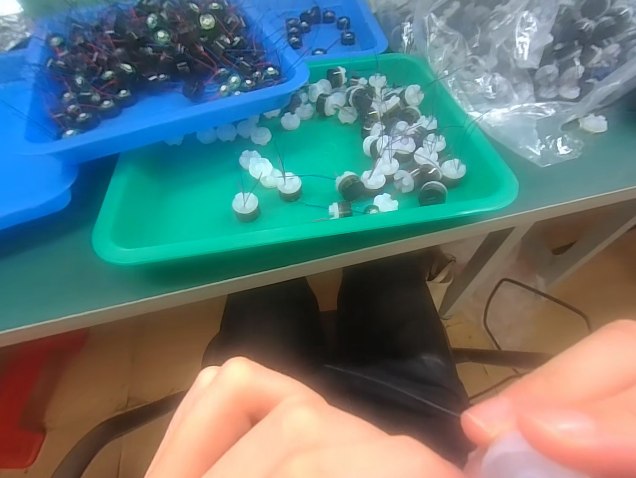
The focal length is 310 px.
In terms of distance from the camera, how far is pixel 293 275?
28.7 cm

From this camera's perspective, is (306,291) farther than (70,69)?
Yes

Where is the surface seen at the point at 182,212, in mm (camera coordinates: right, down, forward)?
(-119, -23, 272)

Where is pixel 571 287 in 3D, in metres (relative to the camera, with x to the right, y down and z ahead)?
(0.953, 0.180, 1.136)

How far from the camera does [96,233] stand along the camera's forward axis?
230 millimetres

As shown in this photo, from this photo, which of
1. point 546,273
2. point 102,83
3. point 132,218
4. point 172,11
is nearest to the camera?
point 132,218

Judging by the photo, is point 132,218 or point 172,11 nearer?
point 132,218

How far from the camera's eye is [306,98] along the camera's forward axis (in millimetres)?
373

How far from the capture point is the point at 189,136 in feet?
1.122

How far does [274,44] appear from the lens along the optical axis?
33.7 centimetres

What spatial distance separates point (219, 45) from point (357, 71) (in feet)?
0.527

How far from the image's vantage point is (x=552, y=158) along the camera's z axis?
10.62 inches

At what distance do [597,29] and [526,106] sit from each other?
14.3cm

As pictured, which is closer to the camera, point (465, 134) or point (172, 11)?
point (465, 134)

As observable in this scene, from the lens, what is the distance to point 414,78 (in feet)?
1.208

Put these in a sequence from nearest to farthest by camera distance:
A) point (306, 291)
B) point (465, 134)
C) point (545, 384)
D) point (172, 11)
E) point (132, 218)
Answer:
point (545, 384), point (132, 218), point (465, 134), point (172, 11), point (306, 291)

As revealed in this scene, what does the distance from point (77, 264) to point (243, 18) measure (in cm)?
33.8

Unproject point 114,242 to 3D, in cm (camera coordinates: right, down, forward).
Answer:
(-14.9, 0.3, 22.7)

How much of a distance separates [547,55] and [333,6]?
0.325m

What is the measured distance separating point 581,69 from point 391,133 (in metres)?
0.245

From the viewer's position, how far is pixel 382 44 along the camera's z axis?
400mm

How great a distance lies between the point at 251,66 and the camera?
33.5cm

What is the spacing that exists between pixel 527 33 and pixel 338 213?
28.1 centimetres
